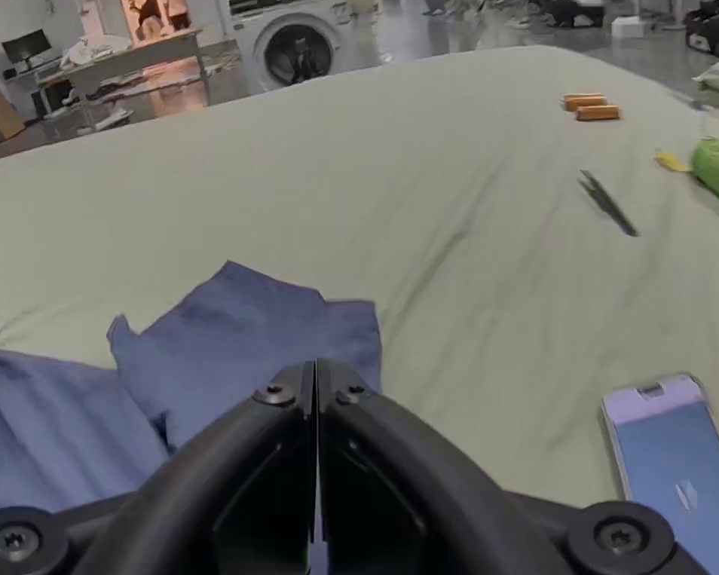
Given the spot at column 47, row 273 and the spot at column 335, row 35, return the one closer to the camera. Reply in plain English.
I'd say the spot at column 47, row 273.
How much extra depth does the spot at column 130, row 229 have over the spot at column 396, row 223? No need to be exact. Reply in plain English.
Approximately 3 inches.
Am I right that the spot at column 513, row 385 is closer to the camera than the spot at column 271, row 37, or not? (Y/N)
Y
How far into the scene is the spot at column 678, row 218, counting from the camera? No need to be exact. Reply in plain English.
About 14 inches from the camera.
